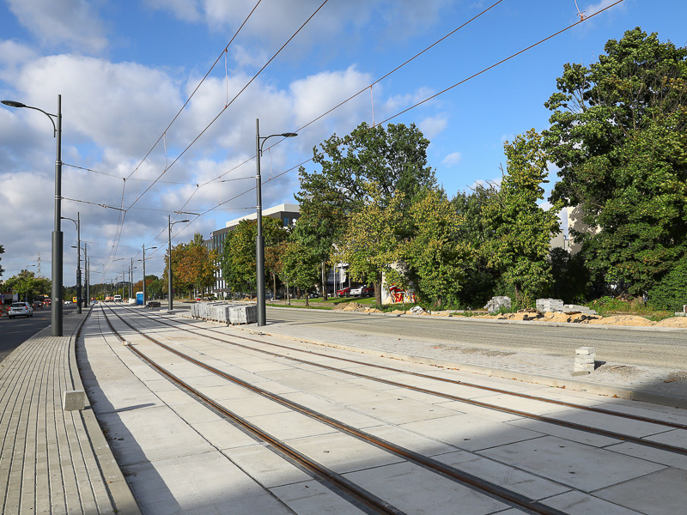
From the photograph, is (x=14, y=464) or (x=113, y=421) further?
(x=113, y=421)

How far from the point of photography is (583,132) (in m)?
33.3

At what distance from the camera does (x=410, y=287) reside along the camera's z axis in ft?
141

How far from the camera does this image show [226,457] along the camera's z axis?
6051mm

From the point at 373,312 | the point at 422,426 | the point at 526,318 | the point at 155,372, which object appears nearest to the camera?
the point at 422,426

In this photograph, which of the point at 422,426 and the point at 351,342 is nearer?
the point at 422,426

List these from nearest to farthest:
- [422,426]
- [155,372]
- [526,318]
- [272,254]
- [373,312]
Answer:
[422,426] < [155,372] < [526,318] < [373,312] < [272,254]

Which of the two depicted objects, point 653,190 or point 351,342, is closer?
point 351,342

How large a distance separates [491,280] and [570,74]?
50.2ft

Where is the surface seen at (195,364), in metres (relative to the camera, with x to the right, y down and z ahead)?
(-3.97, 2.87, 14.12)

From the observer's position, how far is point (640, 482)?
4882 mm

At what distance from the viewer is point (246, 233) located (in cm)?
7479

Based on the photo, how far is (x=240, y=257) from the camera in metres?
75.1

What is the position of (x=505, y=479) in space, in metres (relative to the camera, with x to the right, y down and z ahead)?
(1.57, 2.16, 5.08)

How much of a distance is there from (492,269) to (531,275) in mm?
7818

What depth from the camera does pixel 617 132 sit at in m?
33.3

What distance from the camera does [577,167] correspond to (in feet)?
113

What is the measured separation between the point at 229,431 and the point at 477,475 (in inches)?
138

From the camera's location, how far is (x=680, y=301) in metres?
28.3

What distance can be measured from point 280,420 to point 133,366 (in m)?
7.98

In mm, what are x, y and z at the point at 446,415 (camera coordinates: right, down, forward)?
(1519, 2332, 7748)

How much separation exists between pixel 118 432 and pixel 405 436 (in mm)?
3970

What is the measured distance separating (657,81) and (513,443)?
113 feet
